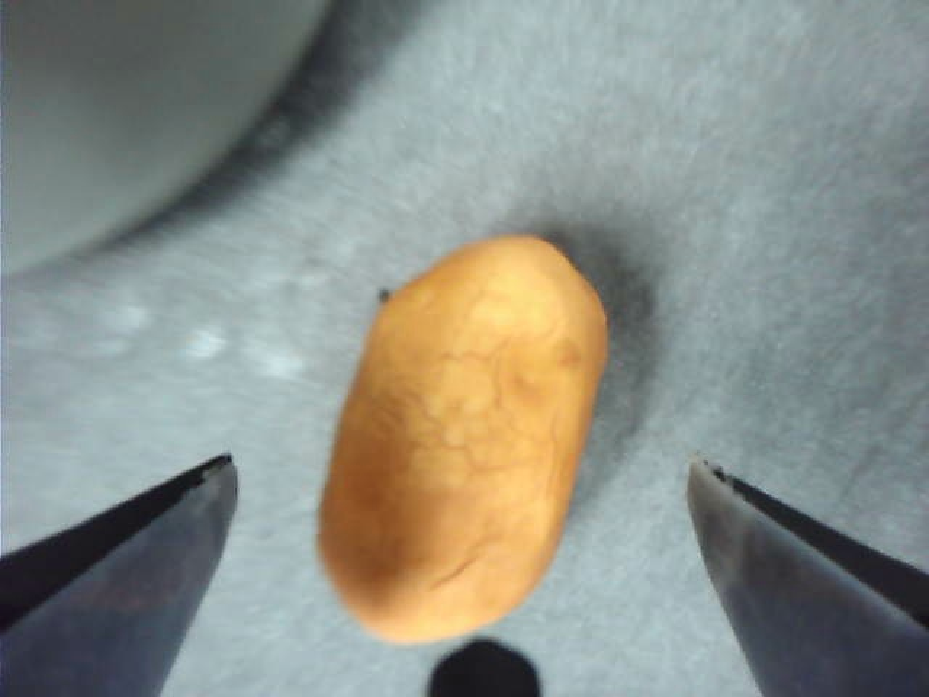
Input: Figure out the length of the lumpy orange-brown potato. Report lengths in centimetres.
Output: About 8.6 centimeters.
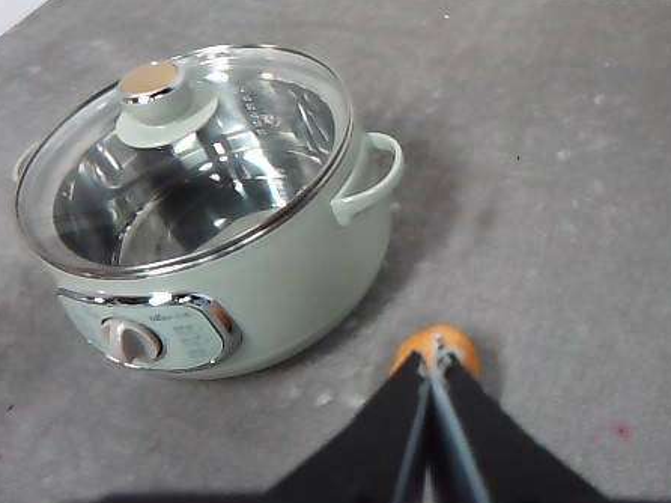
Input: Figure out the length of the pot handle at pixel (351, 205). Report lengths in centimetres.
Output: About 6.7 centimeters.
